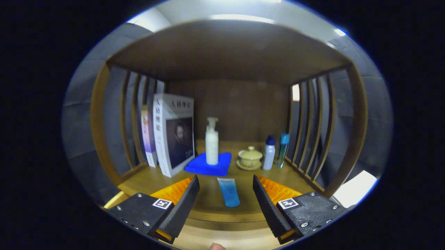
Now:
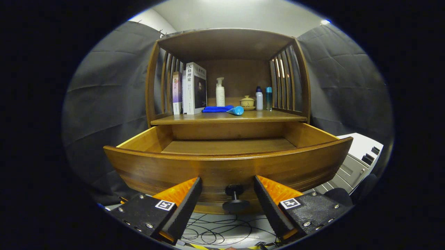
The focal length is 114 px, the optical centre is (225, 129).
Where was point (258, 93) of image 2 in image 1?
[268, 148]
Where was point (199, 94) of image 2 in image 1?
[179, 144]
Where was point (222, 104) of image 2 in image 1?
[214, 160]
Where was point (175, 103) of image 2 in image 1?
[148, 154]
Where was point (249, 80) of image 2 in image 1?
[259, 117]
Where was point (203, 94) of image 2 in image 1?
[187, 141]
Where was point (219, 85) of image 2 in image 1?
[210, 130]
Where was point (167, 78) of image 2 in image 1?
[132, 116]
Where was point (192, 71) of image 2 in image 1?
[161, 112]
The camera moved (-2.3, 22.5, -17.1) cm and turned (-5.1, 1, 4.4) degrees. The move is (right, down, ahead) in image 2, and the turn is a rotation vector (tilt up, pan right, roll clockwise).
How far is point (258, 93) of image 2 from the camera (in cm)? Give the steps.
In image 1: (268, 148)
Lens distortion: too large to triangulate
Depth ≈ 50.9 cm
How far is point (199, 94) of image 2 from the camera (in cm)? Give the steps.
In image 1: (179, 144)
Lens distortion: too large to triangulate
Depth ≈ 49.7 cm
